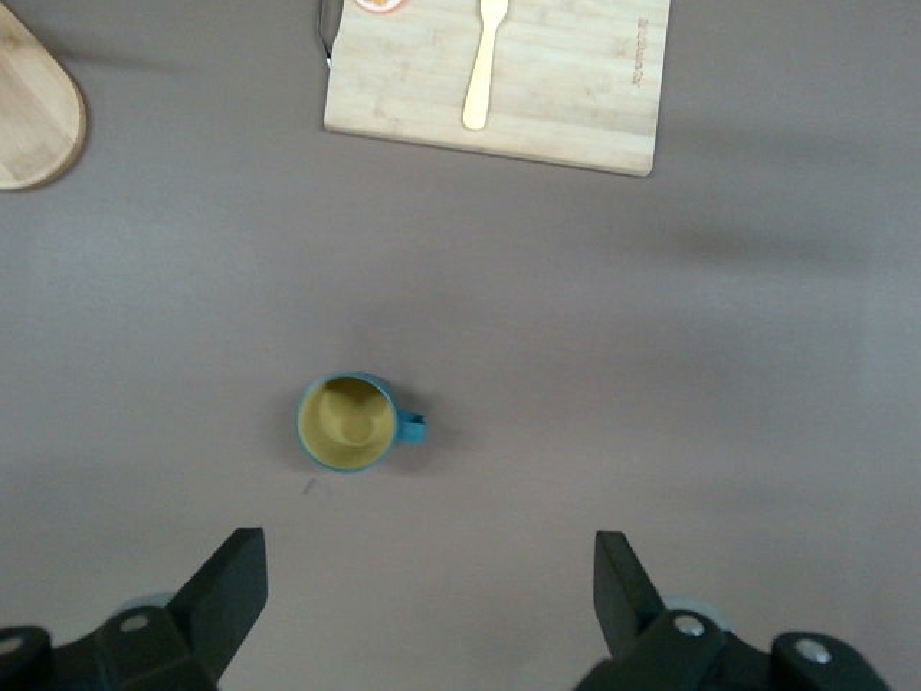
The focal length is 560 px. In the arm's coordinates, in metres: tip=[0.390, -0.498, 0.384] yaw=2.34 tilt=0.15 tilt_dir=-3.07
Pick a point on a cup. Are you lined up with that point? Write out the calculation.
Cup: at (350, 418)
Spot straight below the gripper: (419, 434)
Offset right in the picture ≈ -0.065 m
Offset up in the picture ≈ 0.010 m
Picture right, in the arm's axes = (cos(yaw), sin(yaw)) = (cos(2.34), sin(2.34)) = (-0.696, 0.718)
Picture up, in the arm's axes = (-sin(yaw), cos(yaw)) = (-0.718, -0.696)
Move = offset right × picture right + offset up × picture up = -0.065 × (-0.696, 0.718) + 0.010 × (-0.718, -0.696) = (0.038, -0.054) m
Goal = tip + move = (0.390, -0.498) + (0.038, -0.054) = (0.428, -0.552) m
Distance to move = √(0.038² + (-0.054)²) = 0.066 m
Lined up (within 0.02 m)? 0.066 ≥ 0.02, so no
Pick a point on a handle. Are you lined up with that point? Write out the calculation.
Handle: at (410, 423)
Spot straight below the gripper: (419, 434)
Offset right in the picture ≈ -0.007 m
Offset up in the picture ≈ 0.009 m
Picture right, in the arm's axes = (cos(yaw), sin(yaw)) = (cos(2.34), sin(2.34)) = (-0.696, 0.718)
Picture up, in the arm's axes = (-sin(yaw), cos(yaw)) = (-0.718, -0.696)
Move = offset right × picture right + offset up × picture up = -0.007 × (-0.696, 0.718) + 0.009 × (-0.718, -0.696) = (-0.002, -0.011) m
Goal = tip + move = (0.390, -0.498) + (-0.002, -0.011) = (0.388, -0.509) m
Distance to move = √((-0.002)² + (-0.011)²) = 0.011 m
Lined up (within 0.02 m)? 0.011 < 0.02, so yes
